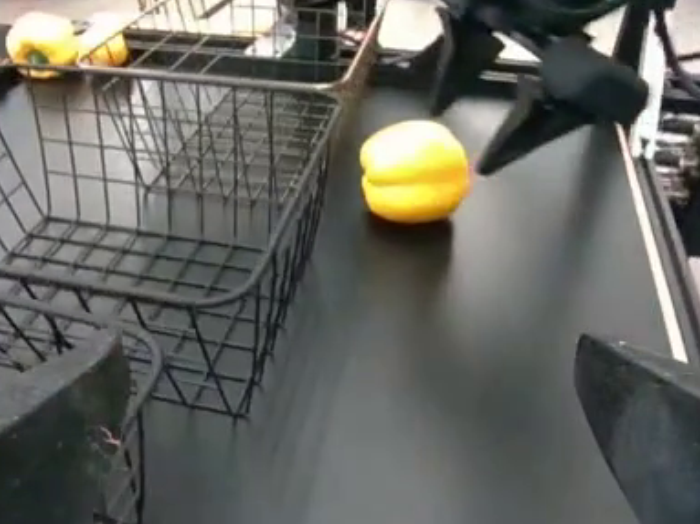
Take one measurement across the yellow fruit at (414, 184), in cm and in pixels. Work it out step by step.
Real size: about 7.9 cm
Endpoints: (414, 121), (414, 221)
Size in pixels = 221 - 121 = 100 px
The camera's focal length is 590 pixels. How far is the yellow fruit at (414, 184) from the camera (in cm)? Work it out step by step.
Distance from the camera = focal length * real size / size in pixels = 590 * 7.9 / 100 = 46.6 cm
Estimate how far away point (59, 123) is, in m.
0.656
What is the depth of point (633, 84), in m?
0.314
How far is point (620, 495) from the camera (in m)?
0.314
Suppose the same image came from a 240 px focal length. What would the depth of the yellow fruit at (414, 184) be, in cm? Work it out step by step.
Distance from the camera = focal length * real size / size in pixels = 240 * 7.9 / 100 = 19.0 cm
